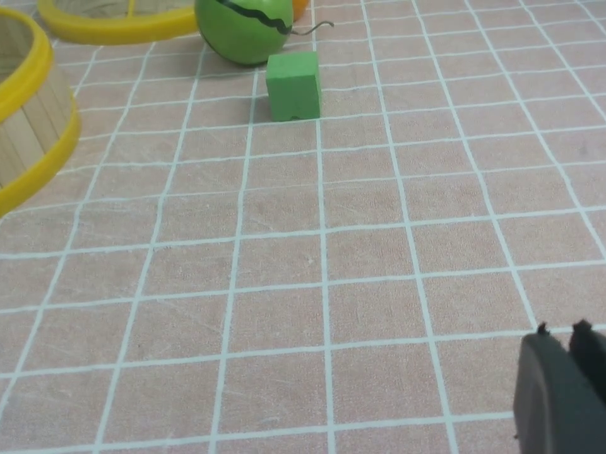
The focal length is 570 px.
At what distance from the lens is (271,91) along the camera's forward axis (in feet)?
1.356

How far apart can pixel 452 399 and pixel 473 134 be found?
208 mm

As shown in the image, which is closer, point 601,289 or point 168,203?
point 601,289

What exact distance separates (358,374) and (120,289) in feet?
0.460

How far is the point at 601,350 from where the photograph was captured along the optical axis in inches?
3.78

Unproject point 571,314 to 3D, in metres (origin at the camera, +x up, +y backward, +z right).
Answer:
(-0.043, -0.271, 0.130)

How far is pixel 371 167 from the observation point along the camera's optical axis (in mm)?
374

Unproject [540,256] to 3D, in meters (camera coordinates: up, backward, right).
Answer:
(-0.016, -0.301, 0.127)

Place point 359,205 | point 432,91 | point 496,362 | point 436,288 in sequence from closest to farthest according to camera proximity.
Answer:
point 496,362 < point 436,288 < point 359,205 < point 432,91

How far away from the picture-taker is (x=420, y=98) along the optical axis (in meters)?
0.430

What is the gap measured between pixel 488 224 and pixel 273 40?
24.4 centimetres

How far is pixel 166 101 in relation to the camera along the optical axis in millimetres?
461

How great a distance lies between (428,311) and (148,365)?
0.452 feet

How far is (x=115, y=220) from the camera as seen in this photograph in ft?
1.179

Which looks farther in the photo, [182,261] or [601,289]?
[182,261]

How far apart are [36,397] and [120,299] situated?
6.2 centimetres

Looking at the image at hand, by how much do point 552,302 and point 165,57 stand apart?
1.270 ft

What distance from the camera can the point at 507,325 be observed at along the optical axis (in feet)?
0.888

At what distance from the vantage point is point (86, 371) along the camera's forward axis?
0.910ft

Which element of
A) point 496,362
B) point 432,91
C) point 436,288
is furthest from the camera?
point 432,91

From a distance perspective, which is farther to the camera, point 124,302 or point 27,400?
point 124,302

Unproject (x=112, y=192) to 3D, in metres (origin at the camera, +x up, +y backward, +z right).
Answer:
(0.022, -0.380, -0.123)

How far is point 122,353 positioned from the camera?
0.284 m
